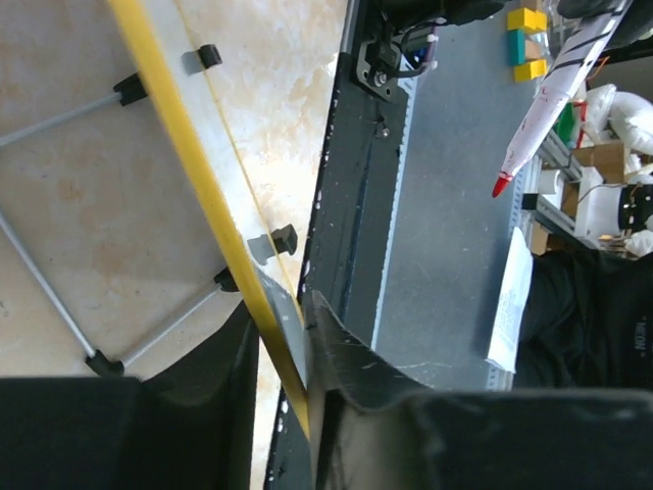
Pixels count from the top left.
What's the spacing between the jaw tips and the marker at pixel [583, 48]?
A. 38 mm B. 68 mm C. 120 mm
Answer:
C
